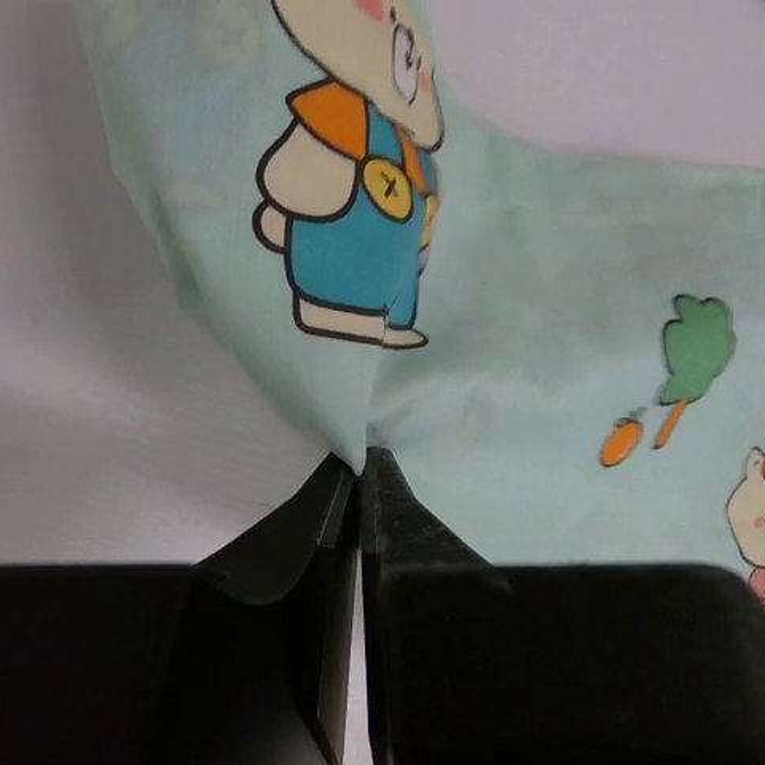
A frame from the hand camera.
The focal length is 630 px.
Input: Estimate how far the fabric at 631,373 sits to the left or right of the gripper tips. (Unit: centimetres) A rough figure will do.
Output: Right: 11 centimetres.
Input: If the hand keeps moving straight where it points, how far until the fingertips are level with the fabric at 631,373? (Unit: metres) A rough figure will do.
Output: 0.08 metres.
